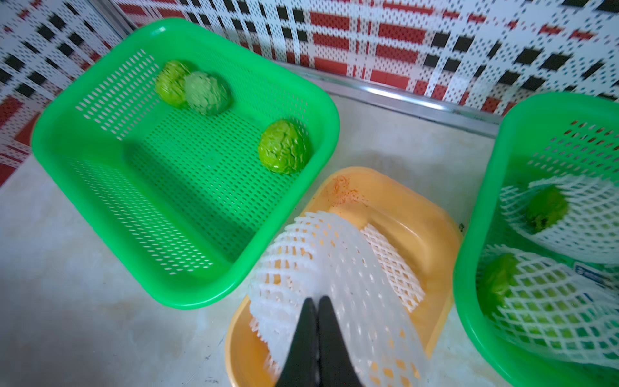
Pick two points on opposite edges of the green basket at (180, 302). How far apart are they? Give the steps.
True span ~ 27.2 cm
Edges: (99, 235), (283, 68)
Span in pixels = sqrt((283 - 99)**2 + (235 - 68)**2) = 248 px
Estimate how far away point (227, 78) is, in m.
0.340
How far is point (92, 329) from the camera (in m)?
0.288
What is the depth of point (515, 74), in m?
0.309
